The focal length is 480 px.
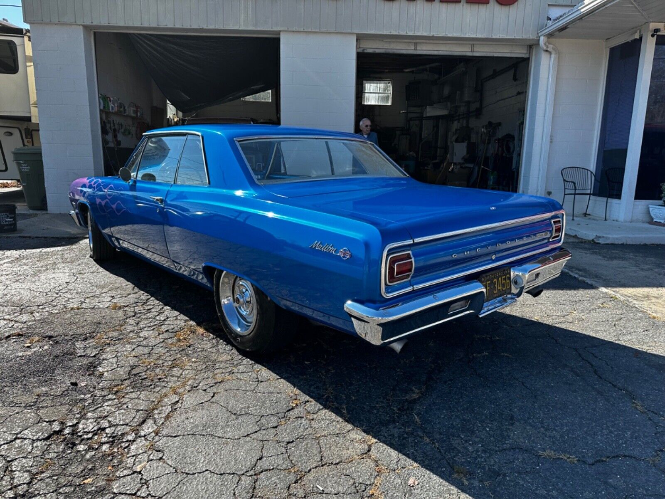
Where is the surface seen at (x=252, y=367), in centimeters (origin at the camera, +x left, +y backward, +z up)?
(52, -309, -77)

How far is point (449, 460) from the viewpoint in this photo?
7.34 feet

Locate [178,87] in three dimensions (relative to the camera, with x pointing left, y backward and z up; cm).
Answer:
(416, -1288, 435)

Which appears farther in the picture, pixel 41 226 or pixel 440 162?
pixel 440 162

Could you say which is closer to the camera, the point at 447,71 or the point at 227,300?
the point at 227,300

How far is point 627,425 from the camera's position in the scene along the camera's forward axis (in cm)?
252

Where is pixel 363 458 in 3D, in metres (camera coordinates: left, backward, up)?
(-0.14, -2.24, -0.98)

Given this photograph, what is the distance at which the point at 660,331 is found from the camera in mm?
3809

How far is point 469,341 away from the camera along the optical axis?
3.55 meters

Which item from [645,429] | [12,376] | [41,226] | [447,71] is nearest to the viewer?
[645,429]

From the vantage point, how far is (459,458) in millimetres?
2248

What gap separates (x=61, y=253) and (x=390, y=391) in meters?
5.09

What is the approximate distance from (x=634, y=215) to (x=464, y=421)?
781 centimetres

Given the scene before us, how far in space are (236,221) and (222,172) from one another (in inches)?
19.5

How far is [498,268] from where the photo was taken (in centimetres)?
297

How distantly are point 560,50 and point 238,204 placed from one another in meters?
8.30

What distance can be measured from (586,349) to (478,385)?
108 centimetres

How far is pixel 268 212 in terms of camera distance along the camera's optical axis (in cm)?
279

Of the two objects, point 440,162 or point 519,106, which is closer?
point 519,106

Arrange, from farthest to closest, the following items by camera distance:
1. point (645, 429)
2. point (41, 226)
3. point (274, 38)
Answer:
point (274, 38) > point (41, 226) > point (645, 429)

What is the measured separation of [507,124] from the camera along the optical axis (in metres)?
12.2

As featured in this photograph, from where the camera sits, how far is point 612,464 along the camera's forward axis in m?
2.21

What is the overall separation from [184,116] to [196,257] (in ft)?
50.5
